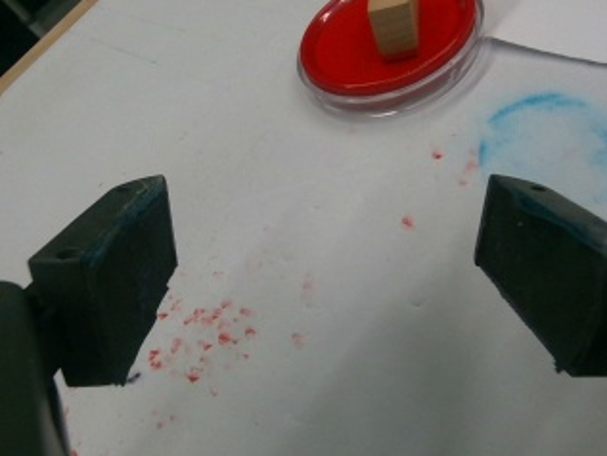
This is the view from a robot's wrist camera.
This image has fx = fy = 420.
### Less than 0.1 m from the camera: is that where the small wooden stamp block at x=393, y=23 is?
nope

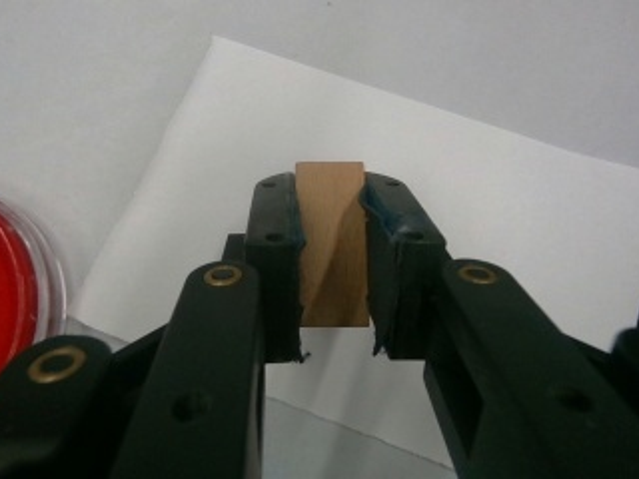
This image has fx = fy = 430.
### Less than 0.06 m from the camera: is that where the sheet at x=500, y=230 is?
nope

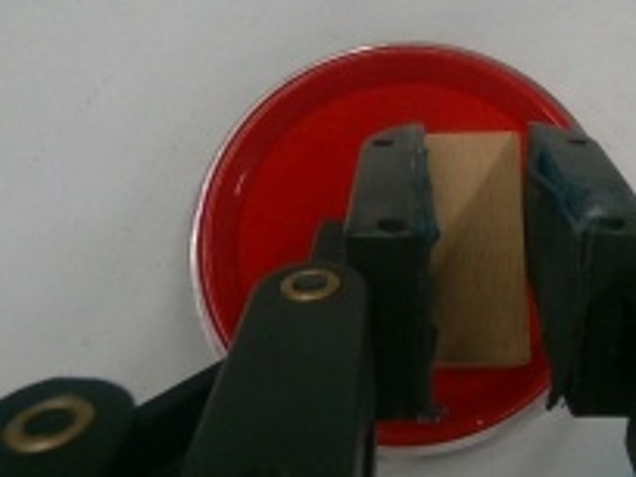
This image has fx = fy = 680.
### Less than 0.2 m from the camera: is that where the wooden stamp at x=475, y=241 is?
yep

